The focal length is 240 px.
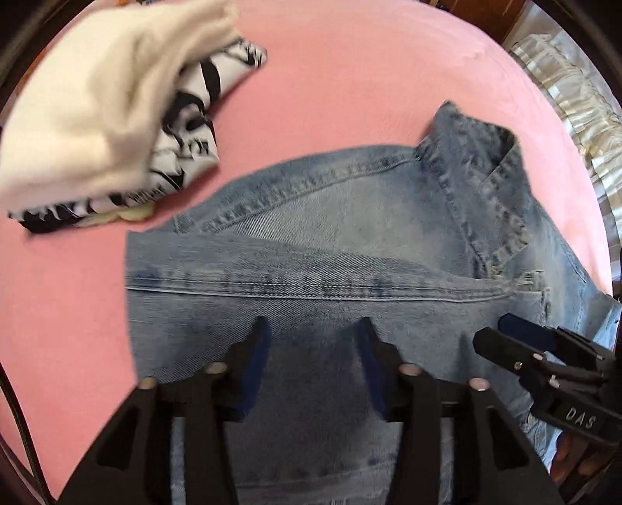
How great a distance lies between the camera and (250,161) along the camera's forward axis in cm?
17.1

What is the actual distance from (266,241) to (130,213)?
0.116m

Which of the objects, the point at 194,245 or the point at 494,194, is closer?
the point at 194,245

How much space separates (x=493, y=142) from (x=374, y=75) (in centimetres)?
15.9

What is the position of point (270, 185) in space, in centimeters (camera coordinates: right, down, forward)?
(-2.7, -5.4, 16.0)

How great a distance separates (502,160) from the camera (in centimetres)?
17.0

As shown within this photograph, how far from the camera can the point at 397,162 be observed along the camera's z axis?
0.176 m

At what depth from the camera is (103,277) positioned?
14.2 centimetres

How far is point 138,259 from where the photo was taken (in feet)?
0.425

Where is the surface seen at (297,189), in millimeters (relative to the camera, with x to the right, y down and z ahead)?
(-9, -52, 162)

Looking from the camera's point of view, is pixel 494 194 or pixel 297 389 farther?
pixel 494 194

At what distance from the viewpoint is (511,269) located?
16.2cm

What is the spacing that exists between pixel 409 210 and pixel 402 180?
2.6cm

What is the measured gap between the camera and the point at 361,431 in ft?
0.409

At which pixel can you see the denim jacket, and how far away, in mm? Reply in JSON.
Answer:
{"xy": [350, 240], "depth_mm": 160}

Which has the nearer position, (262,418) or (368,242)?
(262,418)

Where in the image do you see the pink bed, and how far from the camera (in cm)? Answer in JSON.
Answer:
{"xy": [350, 77], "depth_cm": 21.0}

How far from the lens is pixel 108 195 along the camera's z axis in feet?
0.387

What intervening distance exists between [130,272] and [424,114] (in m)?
0.309
